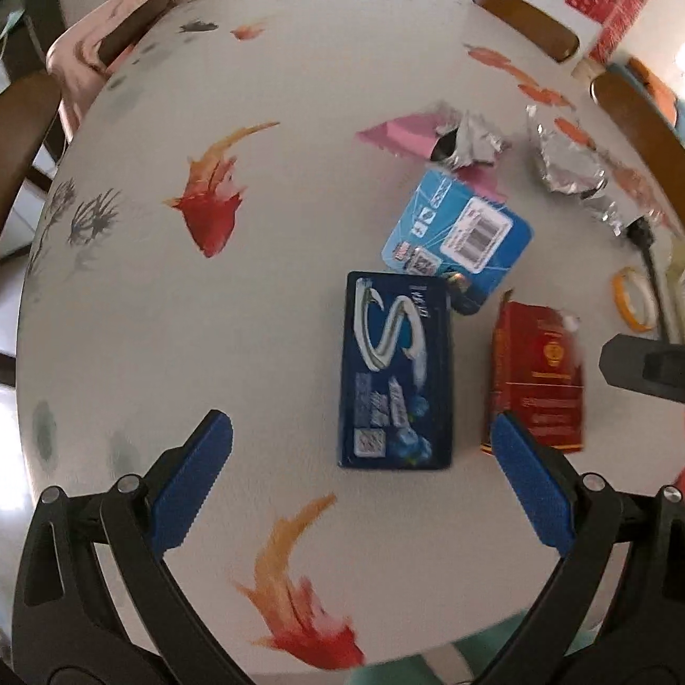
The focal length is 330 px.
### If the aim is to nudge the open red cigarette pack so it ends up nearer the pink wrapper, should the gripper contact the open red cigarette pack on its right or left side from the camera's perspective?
right

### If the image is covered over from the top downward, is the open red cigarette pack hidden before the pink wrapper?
no

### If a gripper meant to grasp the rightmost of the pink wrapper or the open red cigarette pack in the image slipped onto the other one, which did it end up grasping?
the pink wrapper

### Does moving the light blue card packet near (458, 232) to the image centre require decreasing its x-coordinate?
yes

